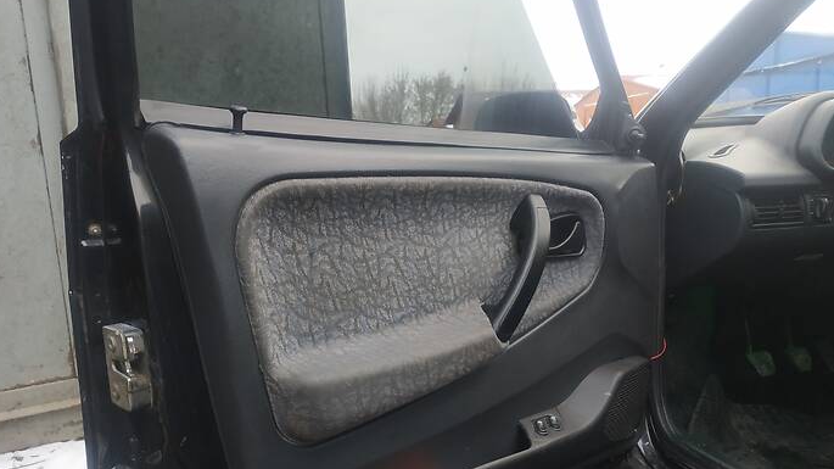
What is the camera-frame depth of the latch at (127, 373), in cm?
78.0
